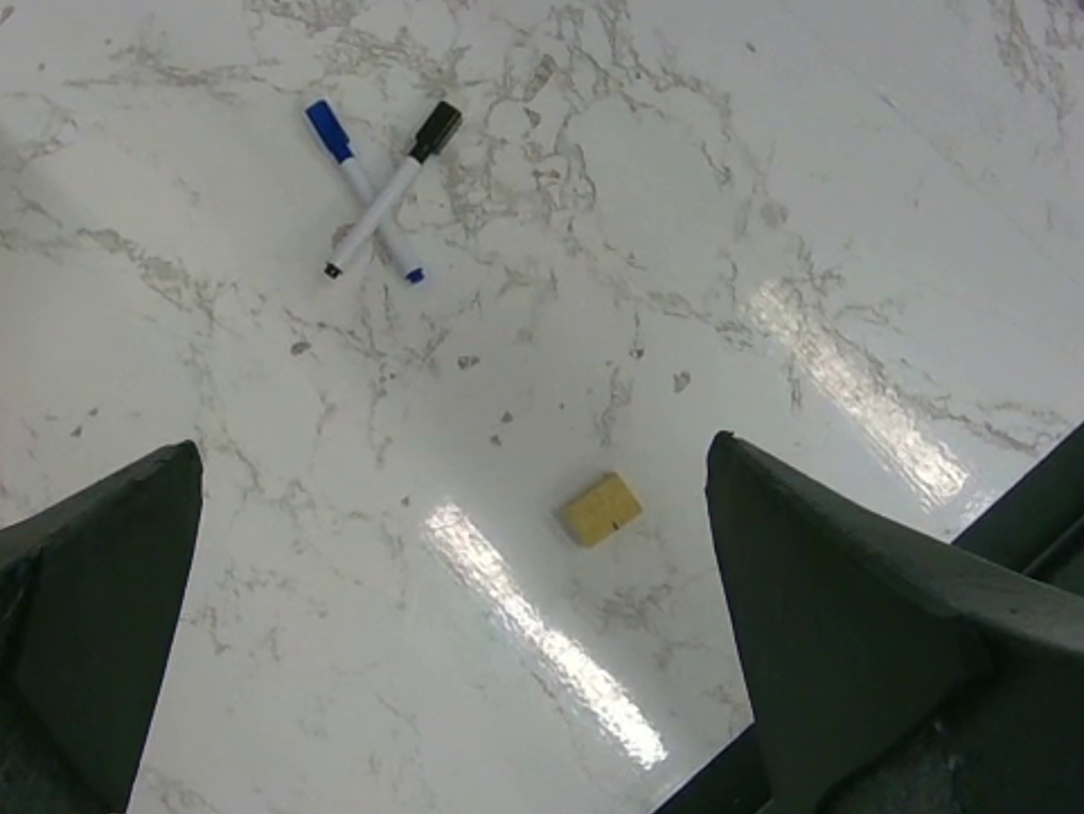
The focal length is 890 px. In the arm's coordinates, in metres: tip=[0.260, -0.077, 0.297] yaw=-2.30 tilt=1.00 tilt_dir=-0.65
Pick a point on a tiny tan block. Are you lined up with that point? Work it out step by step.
Tiny tan block: at (605, 508)
Going straight down, the gripper lands at: (538, 452)
Offset right in the image ≈ 0.031 m
Offset up in the image ≈ -0.026 m
Image right, in the arm's axes = (cos(yaw), sin(yaw)) = (cos(-2.30), sin(-2.30)) = (-0.666, -0.746)
Image up, in the arm's axes = (-sin(yaw), cos(yaw)) = (0.746, -0.666)
Move = offset right × image right + offset up × image up = 0.031 × (-0.666, -0.746) + (-0.026) × (0.746, -0.666) = (-0.040, -0.006) m
Goal = tip + move = (0.260, -0.077) + (-0.040, -0.006) = (0.220, -0.083) m
Length of the move = √((-0.040)² + (-0.006)²) = 0.040 m
Lined up (within 0.02 m)? 0.040 ≥ 0.02, so no
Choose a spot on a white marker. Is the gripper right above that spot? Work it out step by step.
White marker: at (438, 129)
Going straight down, the gripper lands at: (538, 452)
Offset right in the image ≈ -0.046 m
Offset up in the image ≈ 0.159 m
Image right, in the arm's axes = (cos(yaw), sin(yaw)) = (cos(-2.30), sin(-2.30)) = (-0.666, -0.746)
Image up, in the arm's axes = (-sin(yaw), cos(yaw)) = (0.746, -0.666)
Move = offset right × image right + offset up × image up = -0.046 × (-0.666, -0.746) + 0.159 × (0.746, -0.666) = (0.149, -0.072) m
Goal = tip + move = (0.260, -0.077) + (0.149, -0.072) = (0.409, -0.149) m
Length of the move = √(0.149² + (-0.072)²) = 0.165 m
Lined up (within 0.02 m)? 0.165 ≥ 0.02, so no
